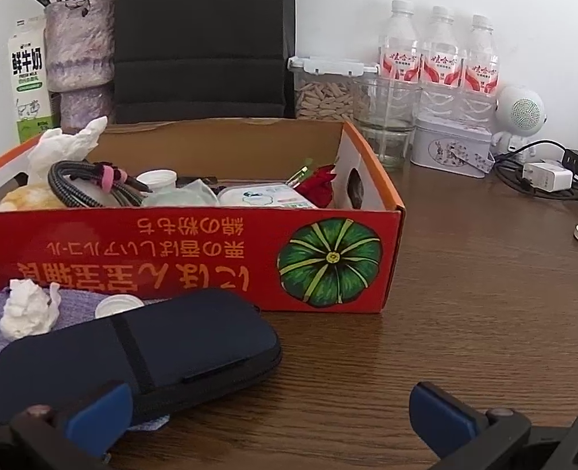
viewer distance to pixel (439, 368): 8.6 inches
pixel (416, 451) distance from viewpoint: 6.7 inches
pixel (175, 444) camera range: 6.7 inches
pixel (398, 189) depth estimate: 18.3 inches
